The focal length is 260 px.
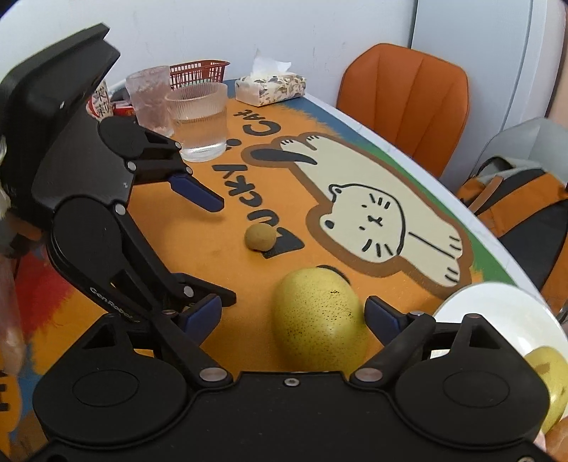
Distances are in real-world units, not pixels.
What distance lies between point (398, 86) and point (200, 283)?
97.1 cm

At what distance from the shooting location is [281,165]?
35.4 centimetres

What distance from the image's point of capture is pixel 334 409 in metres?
0.045

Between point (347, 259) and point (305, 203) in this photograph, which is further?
point (305, 203)

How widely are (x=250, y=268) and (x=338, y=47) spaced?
904 mm

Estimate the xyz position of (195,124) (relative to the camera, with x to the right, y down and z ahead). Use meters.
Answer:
(-0.126, -0.146, 0.314)

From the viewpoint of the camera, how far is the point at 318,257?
0.248 metres

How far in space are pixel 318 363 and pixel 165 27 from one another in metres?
0.847

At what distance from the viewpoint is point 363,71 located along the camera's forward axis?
0.817 metres

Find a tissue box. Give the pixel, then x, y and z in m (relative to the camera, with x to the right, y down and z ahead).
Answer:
(269, 89), at (-0.044, -0.305, 0.495)

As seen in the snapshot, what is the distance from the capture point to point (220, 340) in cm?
18.7

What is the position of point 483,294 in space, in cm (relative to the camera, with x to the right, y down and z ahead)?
(16.3, 5.0, 17.7)

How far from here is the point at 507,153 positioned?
0.473 meters

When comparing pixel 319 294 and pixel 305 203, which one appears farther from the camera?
pixel 305 203

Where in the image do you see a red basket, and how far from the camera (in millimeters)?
(198,73), 540 millimeters

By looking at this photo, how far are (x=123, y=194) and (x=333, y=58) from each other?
0.933 meters

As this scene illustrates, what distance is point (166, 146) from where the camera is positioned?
193 millimetres

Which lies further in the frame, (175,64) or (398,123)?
(398,123)

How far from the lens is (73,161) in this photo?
0.108 metres
